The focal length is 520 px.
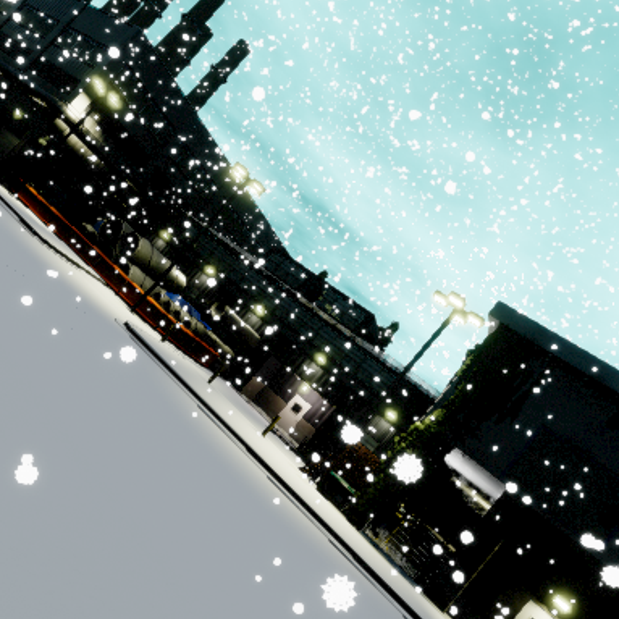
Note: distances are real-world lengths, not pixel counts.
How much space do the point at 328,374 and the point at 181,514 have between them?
82.6 feet

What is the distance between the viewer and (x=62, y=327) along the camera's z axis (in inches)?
535

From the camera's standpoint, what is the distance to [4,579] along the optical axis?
404 centimetres

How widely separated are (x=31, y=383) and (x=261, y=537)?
18.0 feet

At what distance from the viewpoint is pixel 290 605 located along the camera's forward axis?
834cm

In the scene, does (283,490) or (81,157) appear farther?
(81,157)

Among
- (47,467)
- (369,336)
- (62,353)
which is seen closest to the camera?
(47,467)

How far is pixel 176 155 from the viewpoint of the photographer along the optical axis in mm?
46792

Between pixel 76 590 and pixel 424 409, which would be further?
pixel 424 409

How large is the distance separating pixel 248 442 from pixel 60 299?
7951mm

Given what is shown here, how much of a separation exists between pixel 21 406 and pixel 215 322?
100.0 feet

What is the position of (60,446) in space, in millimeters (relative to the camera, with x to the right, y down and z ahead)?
(-3566, 1974, 7107)

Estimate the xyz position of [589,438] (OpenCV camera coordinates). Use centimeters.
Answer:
(1026, 483, 1917)

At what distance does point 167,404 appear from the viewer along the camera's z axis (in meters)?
15.0

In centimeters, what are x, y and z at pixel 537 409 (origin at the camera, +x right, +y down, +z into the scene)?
(876, 394, 2012)

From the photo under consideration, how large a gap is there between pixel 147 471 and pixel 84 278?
20620 millimetres

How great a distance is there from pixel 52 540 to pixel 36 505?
1.76 feet

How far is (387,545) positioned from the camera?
74.4 ft

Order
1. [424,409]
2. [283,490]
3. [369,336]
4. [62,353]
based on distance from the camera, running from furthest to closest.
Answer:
[369,336] > [424,409] > [283,490] > [62,353]

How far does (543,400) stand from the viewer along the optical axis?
2021 cm

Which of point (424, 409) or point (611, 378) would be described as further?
point (424, 409)

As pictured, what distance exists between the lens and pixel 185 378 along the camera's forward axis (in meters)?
20.1

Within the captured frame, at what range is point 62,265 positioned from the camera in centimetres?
2459
